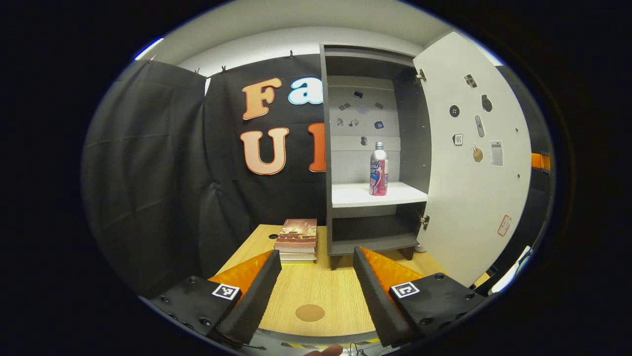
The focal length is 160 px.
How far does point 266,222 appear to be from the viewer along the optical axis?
1048 mm

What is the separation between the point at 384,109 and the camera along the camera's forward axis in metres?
0.672

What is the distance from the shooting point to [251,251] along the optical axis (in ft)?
2.240

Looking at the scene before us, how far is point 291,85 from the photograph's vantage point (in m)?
0.873

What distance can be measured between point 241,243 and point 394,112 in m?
1.448

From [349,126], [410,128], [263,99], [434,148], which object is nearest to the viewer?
[434,148]

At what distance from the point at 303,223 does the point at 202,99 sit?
126.7 cm

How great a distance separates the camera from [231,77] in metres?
0.858

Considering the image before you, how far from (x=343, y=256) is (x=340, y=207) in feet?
0.867

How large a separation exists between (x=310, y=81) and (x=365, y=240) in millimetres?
1073

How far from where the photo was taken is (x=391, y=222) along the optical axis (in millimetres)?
642

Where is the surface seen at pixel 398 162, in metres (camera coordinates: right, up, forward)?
(0.423, 0.102, 0.716)

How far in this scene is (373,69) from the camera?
20.60 inches

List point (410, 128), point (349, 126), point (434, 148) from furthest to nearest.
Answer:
point (349, 126)
point (410, 128)
point (434, 148)

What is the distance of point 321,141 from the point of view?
0.903 metres

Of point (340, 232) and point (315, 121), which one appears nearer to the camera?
point (340, 232)

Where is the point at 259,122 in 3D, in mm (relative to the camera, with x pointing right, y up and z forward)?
(-361, 421, 918)

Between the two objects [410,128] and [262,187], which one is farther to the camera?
[262,187]

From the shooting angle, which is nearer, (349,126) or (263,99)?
(349,126)

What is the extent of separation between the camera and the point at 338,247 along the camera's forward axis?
501mm

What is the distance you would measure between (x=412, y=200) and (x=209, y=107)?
4.553 ft

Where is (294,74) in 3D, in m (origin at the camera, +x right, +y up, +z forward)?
(-0.147, 0.833, 0.859)

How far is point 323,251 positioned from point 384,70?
3.414 feet
